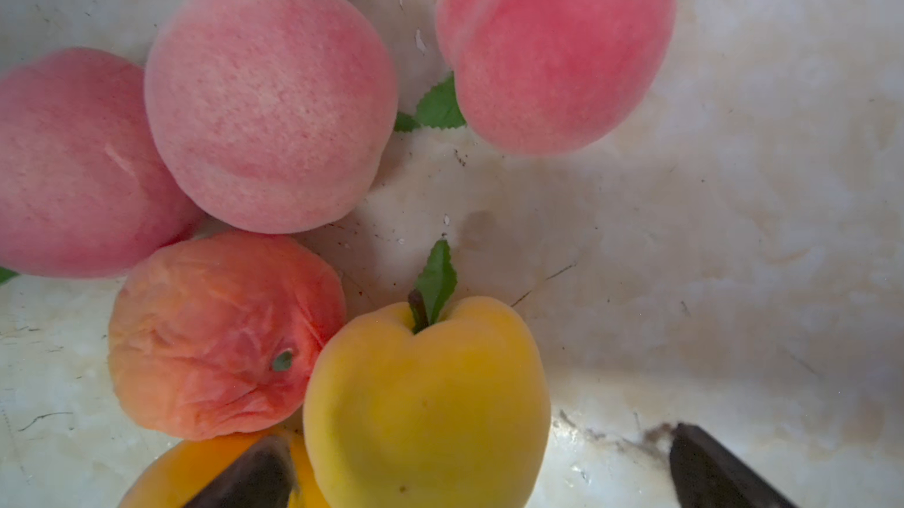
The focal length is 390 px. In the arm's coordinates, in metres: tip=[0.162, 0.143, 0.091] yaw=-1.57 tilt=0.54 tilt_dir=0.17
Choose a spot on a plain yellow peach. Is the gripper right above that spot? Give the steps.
Plain yellow peach: pixel (426, 424)
Where the gripper would land: (488, 426)
Offset right in the picture ≈ -0.017 m
Offset up in the picture ≈ 0.001 m
Picture right, in the arm's axes = (cos(yaw), sin(yaw)) = (cos(-1.57), sin(-1.57)) = (0.001, -1.000)
Picture up, in the arm's axes = (-sin(yaw), cos(yaw)) = (1.000, 0.001)
Move = offset right × picture right + offset up × picture up = -0.017 × (0.001, -1.000) + 0.001 × (1.000, 0.001) = (0.001, 0.017) m
Goal = tip + move = (0.162, 0.143) + (0.001, 0.017) = (0.163, 0.160) m
Length of the move = √(0.001² + 0.017²) = 0.017 m
Lined up (within 0.02 m)? 0.017 < 0.02, so yes
